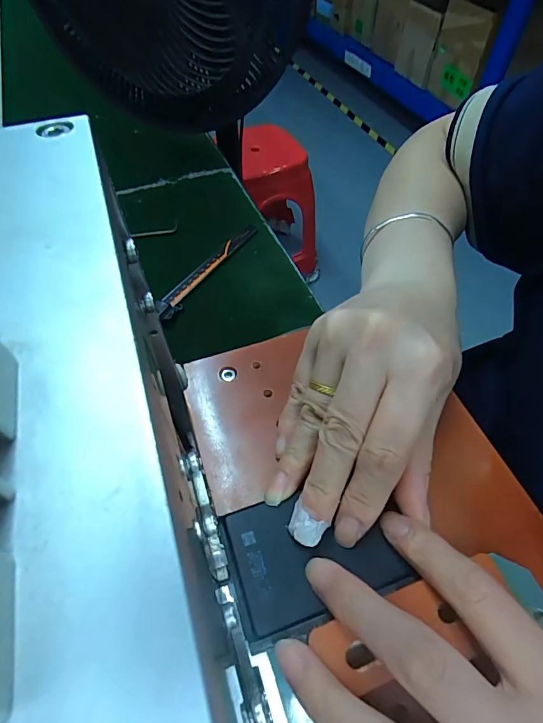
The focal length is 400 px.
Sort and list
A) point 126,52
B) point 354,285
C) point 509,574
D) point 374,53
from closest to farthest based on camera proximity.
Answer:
point 509,574 < point 126,52 < point 354,285 < point 374,53

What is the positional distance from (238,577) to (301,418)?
0.232 ft

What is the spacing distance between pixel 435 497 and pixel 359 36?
260.6 cm

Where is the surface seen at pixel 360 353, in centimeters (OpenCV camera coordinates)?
(3.6, -0.3, 16.1)

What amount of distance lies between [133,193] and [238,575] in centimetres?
50.3

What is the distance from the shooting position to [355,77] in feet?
7.38

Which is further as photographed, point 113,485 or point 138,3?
point 138,3

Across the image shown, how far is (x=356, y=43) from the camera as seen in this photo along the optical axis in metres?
2.16

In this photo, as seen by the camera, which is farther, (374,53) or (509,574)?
(374,53)

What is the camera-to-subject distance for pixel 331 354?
0.574 ft

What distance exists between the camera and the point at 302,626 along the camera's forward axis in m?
0.15

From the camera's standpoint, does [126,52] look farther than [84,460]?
Yes

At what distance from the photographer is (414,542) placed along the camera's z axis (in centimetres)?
15.7

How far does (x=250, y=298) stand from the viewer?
411 mm

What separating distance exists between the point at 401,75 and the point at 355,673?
2519 millimetres

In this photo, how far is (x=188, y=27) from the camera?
0.44 metres

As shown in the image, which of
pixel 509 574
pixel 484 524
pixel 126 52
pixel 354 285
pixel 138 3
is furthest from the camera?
pixel 354 285

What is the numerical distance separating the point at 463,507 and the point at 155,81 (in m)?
0.56

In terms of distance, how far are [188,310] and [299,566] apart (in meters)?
0.29

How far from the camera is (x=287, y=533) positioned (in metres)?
0.17

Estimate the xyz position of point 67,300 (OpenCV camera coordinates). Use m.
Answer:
(-0.079, -0.024, 0.156)

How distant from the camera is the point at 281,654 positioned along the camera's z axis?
0.14 metres

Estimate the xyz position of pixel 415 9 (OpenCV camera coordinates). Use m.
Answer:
(0.621, -1.521, 1.733)
